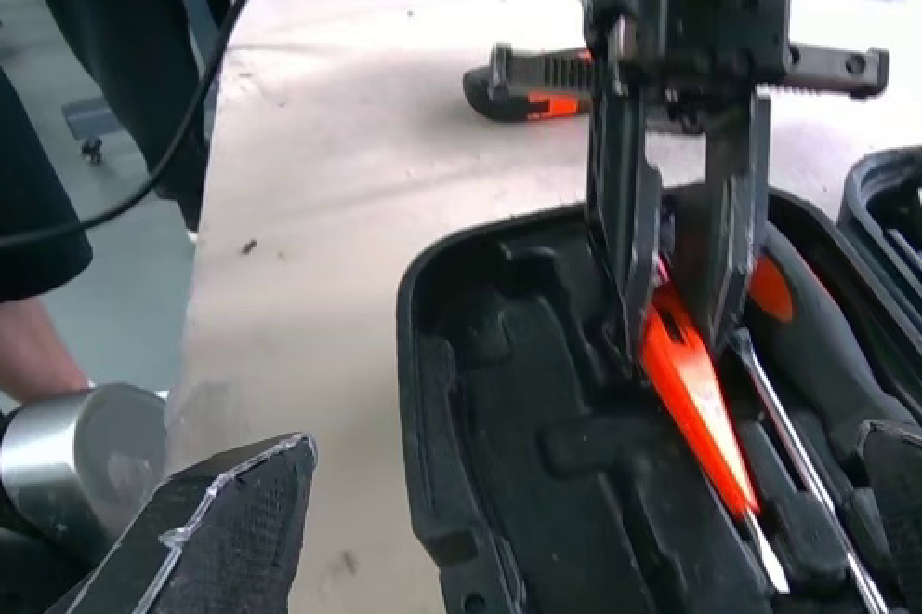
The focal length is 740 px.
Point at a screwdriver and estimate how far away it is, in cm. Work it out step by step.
Pixel: (675, 360)
Opposite edges: (651, 311), (787, 584)
Apparent span = √((787 - 651)² + (584 - 311)²) = 305 px
Real span ≈ 8.0 cm
Distance = focal length × real span / apparent span = 740 × 8.0 / 305 = 19.4 cm
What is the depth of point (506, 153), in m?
0.300
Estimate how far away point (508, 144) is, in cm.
30.4
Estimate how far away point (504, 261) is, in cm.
23.2
